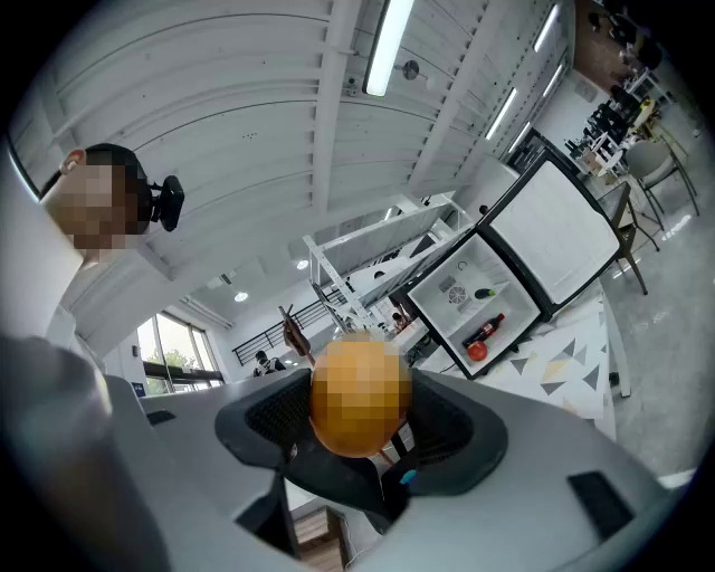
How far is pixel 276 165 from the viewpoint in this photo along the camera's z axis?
132.2 centimetres

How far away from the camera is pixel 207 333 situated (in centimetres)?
485.5

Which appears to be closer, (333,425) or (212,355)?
(333,425)

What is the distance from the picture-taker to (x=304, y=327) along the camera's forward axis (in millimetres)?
6370

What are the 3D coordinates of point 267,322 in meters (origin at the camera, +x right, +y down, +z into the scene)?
(-3.603, 1.500, 6.238)

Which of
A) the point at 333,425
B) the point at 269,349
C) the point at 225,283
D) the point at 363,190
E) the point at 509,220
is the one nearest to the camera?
the point at 333,425

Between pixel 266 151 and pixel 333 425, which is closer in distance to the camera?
pixel 333 425

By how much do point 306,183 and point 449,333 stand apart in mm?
1968

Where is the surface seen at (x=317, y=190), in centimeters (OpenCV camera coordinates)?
(-45.1, -107.6, 175.4)

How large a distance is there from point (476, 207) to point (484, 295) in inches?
199.87

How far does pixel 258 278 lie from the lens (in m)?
5.155

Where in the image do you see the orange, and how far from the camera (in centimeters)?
[359, 397], 9.3 centimeters

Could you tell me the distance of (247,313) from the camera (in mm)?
6133

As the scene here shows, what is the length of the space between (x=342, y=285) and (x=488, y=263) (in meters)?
0.776

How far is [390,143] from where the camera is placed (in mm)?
1858

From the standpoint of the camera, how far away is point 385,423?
89 millimetres

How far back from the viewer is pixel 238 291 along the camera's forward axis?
4949 millimetres

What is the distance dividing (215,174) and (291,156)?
71.0 centimetres
